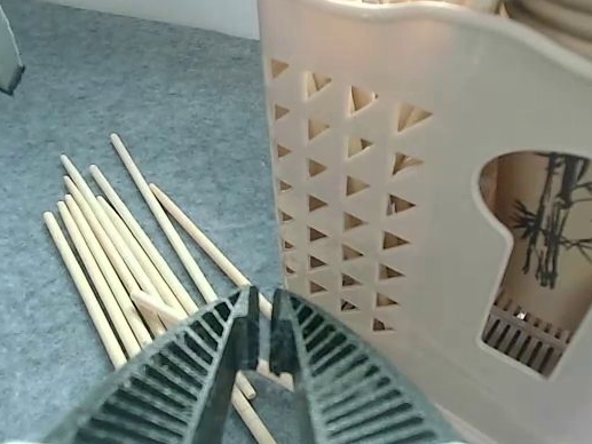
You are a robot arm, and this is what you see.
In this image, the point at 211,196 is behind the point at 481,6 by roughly 20 centimetres.
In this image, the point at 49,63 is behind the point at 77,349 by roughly 22 centimetres.
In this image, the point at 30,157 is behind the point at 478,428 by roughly 15 centimetres.
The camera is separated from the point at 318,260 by 20 centimetres.
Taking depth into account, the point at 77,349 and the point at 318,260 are 12 centimetres apart.
